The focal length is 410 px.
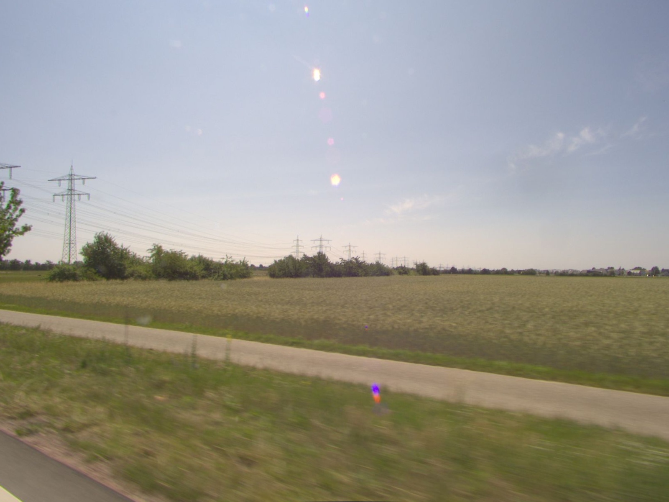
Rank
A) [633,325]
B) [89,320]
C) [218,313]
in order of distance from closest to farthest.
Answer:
[633,325], [218,313], [89,320]

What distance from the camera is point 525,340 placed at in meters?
11.1

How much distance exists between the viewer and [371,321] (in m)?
13.7

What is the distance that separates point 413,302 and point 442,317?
5809 mm

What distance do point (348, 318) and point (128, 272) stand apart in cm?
4429

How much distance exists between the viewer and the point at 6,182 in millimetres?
18983

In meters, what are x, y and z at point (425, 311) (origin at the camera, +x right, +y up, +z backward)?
(3.74, -2.40, -16.69)

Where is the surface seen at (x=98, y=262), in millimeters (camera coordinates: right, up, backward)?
(-27066, -1283, -48221)

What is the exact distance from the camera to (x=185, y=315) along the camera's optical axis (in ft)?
63.1

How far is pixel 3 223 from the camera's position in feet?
55.9

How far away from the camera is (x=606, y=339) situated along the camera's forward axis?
10.7 meters

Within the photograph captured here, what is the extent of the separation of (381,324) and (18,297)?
2829cm

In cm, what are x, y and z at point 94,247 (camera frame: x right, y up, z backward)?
(-2710, 44, -4759)

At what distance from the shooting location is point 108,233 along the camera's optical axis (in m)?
49.3

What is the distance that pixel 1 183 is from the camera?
16.0 meters

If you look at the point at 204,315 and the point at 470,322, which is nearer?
the point at 470,322

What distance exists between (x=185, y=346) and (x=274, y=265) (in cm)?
5820

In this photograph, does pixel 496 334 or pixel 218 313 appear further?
pixel 218 313

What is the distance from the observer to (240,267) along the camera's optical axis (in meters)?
72.2

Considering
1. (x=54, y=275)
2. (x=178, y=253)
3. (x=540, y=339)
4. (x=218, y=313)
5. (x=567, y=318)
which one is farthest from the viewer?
(x=178, y=253)

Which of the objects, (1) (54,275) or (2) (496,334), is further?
(1) (54,275)

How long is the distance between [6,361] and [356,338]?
9266 millimetres

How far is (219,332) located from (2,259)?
8.75 m
